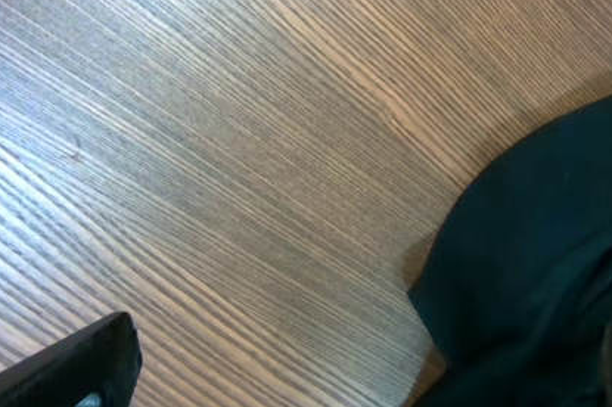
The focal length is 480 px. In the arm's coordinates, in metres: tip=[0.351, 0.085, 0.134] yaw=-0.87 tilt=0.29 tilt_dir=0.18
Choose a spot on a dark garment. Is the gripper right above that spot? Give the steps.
Dark garment: pixel (571, 245)
Spot straight below the gripper: (329, 174)
Gap right in the picture ≈ 0.128 m
Gap up in the picture ≈ -0.040 m
Picture right, in the arm's axes = (cos(yaw), sin(yaw)) = (cos(-0.87), sin(-0.87)) = (0.645, -0.764)
Picture up, in the arm's axes = (-sin(yaw), cos(yaw)) = (0.764, 0.645)
Move = gap right × picture right + gap up × picture up = 0.128 × (0.645, -0.764) + (-0.040) × (0.764, 0.645) = (0.052, -0.124) m
New position = tip + move = (0.351, 0.085) + (0.052, -0.124) = (0.403, -0.039) m
Length of the move = √(0.052² + (-0.124)²) = 0.134 m
Lined up (within 0.02 m)? 0.134 ≥ 0.02, so no
